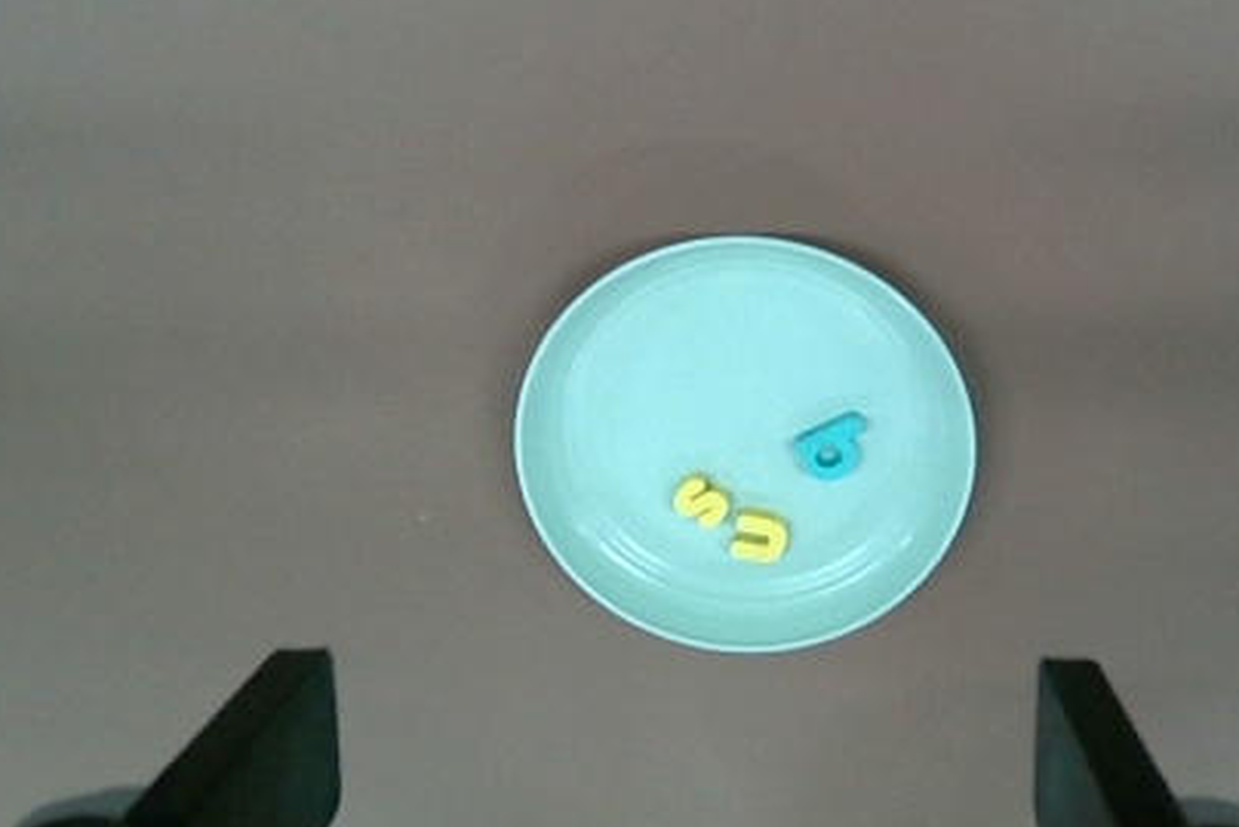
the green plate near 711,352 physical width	19.6 centimetres.
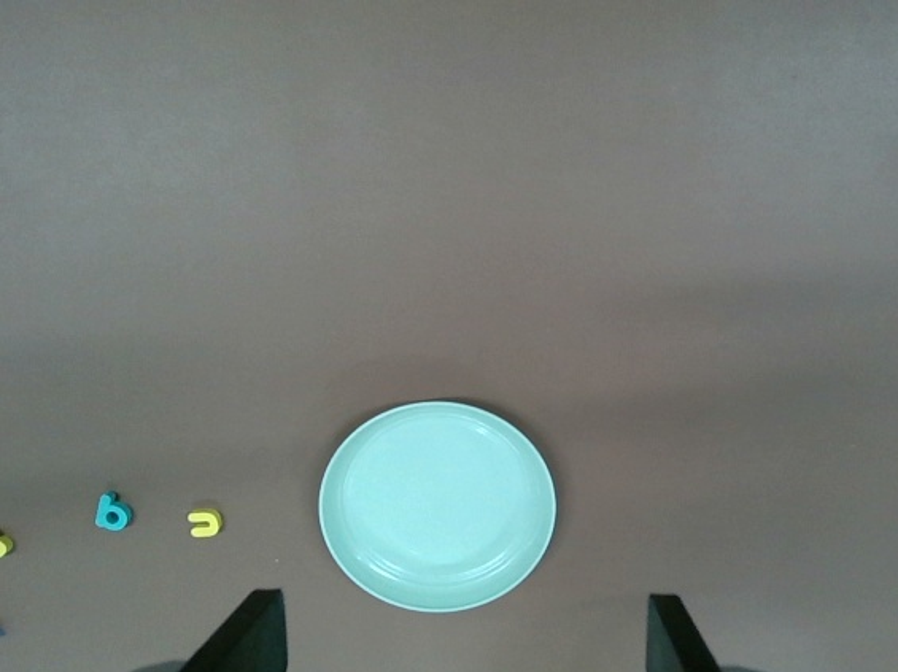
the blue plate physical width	19.7 centimetres.
